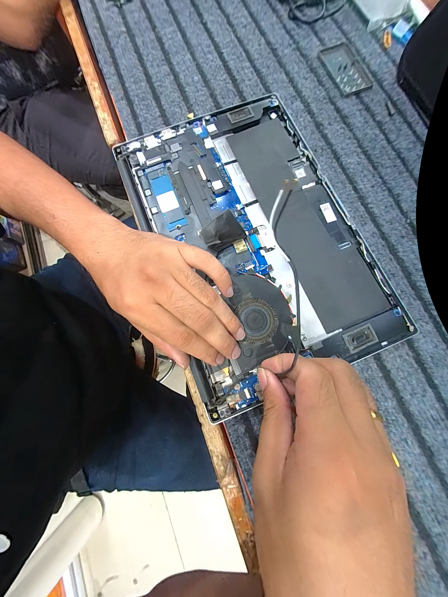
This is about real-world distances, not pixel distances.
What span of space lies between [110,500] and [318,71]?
1486 millimetres

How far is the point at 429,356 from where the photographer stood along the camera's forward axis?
0.620ft

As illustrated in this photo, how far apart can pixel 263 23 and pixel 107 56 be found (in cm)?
23.2

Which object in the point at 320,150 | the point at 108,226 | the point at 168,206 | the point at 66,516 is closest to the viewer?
the point at 108,226

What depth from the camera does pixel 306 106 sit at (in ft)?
0.82

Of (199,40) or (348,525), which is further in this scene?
(199,40)

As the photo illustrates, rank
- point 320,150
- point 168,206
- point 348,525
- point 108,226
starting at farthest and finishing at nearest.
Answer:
point 320,150, point 168,206, point 108,226, point 348,525

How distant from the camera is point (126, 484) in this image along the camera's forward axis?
35.8 cm

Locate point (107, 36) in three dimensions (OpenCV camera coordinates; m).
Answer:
(-0.173, -0.389, 0.287)

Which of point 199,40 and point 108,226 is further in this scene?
point 199,40

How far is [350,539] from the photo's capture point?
0.240 feet

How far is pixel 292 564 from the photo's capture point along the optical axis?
7.8 centimetres

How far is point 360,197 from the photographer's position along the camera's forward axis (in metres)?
0.23

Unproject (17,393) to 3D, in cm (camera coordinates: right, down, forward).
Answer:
(-21.5, 9.9, 20.1)

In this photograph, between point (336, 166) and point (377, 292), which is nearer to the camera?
point (377, 292)

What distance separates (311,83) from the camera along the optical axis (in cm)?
25.9

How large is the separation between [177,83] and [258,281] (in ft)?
1.00

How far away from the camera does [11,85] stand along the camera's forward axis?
451 mm

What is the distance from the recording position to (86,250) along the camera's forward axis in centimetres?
17.1

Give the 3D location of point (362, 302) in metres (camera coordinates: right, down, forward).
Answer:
(0.136, 0.004, 0.190)

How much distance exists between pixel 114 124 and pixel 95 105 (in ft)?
0.13

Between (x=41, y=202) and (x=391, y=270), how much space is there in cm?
36.1

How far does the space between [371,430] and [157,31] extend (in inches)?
20.75
